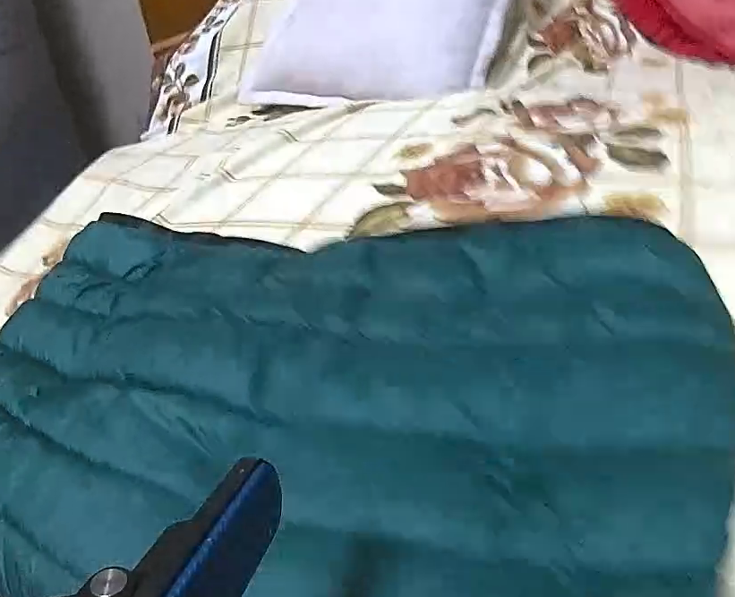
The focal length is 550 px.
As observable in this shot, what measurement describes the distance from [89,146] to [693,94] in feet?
5.74

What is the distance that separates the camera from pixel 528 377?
18.4 centimetres

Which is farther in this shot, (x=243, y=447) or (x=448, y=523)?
(x=243, y=447)

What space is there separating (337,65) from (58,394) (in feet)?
2.20

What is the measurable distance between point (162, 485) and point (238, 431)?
37 mm

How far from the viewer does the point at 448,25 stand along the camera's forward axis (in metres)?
0.73

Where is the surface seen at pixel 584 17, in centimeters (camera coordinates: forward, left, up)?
(83.2, -35.6, 50.4)

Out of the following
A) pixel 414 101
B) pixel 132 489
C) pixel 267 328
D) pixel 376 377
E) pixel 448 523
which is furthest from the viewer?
pixel 414 101

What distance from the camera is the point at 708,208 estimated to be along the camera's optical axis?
34.9 centimetres

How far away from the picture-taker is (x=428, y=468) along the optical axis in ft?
0.55

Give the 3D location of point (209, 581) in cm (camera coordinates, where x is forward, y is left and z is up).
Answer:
(8.1, 2.9, -4.6)

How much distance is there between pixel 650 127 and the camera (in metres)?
0.48

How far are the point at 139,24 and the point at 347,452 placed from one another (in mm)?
1634

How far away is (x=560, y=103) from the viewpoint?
58.7 centimetres

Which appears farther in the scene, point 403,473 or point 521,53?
point 521,53

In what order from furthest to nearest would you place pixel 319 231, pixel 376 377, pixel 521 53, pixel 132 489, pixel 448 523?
pixel 521 53 > pixel 319 231 > pixel 376 377 > pixel 132 489 > pixel 448 523

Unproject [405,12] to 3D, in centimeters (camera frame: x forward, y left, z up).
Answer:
(74.5, -3.6, 42.2)

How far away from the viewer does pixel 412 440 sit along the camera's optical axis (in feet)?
0.59

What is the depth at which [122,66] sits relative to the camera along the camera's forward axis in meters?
1.52

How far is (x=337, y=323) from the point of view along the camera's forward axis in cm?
25.2

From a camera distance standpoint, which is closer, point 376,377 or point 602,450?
point 602,450

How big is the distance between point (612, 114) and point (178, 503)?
555mm
